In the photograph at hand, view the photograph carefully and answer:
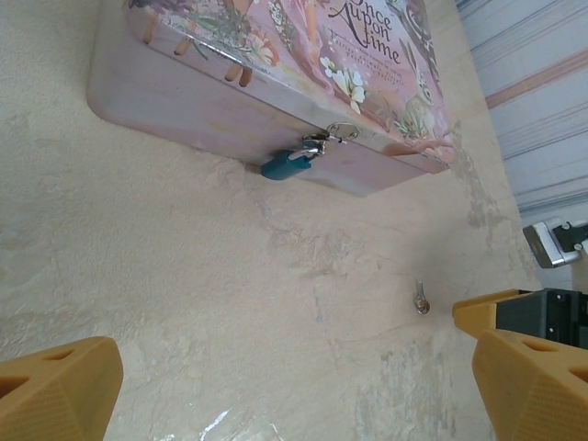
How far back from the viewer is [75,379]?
7.7 cm

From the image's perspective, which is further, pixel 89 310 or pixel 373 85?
pixel 373 85

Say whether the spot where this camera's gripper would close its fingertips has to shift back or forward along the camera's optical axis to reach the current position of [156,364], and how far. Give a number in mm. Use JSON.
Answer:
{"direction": "forward", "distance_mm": 88}

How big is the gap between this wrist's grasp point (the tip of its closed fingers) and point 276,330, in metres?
0.146

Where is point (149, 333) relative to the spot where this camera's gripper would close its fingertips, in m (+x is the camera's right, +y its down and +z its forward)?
(-0.073, 0.025, 0.090)

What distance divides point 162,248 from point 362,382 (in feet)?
0.599

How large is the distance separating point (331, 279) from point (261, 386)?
96 millimetres

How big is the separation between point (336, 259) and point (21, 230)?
0.677ft

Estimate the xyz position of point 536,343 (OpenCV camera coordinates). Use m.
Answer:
(0.057, 0.029, 0.082)

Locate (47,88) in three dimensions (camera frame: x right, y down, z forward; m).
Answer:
(-0.124, -0.066, 0.181)

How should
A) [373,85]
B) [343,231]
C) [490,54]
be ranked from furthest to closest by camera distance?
1. [490,54]
2. [343,231]
3. [373,85]

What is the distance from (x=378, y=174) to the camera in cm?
27.8

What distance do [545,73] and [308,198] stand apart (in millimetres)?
626

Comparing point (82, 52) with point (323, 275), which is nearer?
point (82, 52)

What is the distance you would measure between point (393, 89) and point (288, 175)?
0.303ft

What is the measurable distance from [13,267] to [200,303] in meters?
0.090

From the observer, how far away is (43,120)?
176 millimetres

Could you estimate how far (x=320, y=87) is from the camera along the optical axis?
7.38 inches

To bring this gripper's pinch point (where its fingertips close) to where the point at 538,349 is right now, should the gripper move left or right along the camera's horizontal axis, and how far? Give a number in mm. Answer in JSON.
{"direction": "right", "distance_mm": 55}

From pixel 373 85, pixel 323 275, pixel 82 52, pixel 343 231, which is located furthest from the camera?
pixel 343 231

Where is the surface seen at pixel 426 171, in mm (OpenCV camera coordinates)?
(107, -37, 279)

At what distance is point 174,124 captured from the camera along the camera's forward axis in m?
0.200

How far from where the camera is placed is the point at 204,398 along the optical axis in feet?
0.634

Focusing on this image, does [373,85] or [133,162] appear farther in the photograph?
[373,85]

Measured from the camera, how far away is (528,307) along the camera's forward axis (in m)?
0.275

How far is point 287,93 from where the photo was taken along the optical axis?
0.174 metres

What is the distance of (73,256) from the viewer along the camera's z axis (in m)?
0.170
